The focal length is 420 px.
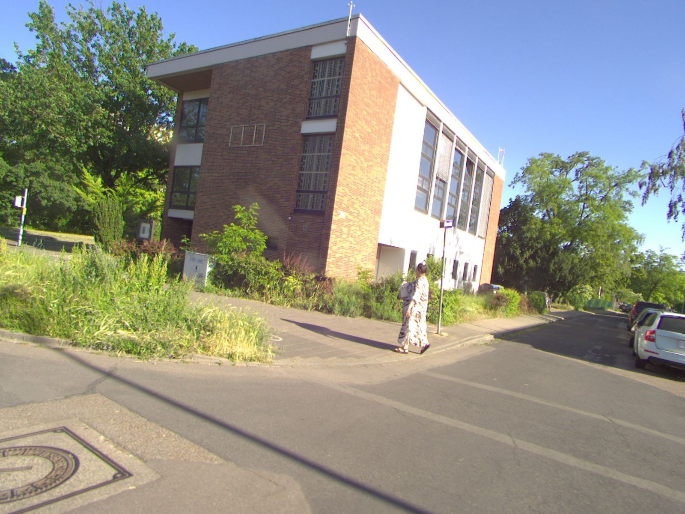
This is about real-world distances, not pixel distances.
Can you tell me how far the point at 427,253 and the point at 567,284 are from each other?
991 inches

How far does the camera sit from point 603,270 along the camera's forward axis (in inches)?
2124

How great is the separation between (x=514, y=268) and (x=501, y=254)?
206 centimetres

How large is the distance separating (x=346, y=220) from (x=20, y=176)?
45733 mm

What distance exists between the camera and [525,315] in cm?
2336

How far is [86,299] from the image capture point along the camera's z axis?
5.90 meters

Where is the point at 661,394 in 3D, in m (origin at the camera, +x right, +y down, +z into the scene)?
(5.80, 2.40, 7.41)

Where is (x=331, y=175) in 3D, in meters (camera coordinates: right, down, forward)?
(-0.40, -2.94, 15.94)

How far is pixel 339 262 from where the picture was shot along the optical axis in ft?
53.7

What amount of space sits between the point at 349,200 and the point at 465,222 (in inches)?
567

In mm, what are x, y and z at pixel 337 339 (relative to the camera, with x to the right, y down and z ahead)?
(-96, 1596, 8421)

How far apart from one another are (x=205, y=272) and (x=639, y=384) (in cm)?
1130

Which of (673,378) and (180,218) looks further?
(180,218)

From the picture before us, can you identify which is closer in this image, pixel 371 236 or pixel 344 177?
pixel 344 177

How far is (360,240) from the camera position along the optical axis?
57.4ft

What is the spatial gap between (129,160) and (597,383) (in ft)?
87.8

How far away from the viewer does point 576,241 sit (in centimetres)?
4277

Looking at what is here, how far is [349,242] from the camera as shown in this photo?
55.3 ft

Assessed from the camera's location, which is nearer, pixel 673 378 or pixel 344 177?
pixel 673 378

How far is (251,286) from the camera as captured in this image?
12223 millimetres

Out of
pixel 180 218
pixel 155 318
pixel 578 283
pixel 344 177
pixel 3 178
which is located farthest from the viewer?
pixel 3 178

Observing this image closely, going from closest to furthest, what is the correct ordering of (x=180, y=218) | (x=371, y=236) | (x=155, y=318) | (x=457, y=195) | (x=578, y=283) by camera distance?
(x=155, y=318) → (x=371, y=236) → (x=180, y=218) → (x=457, y=195) → (x=578, y=283)

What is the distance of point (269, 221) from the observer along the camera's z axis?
17.6 meters
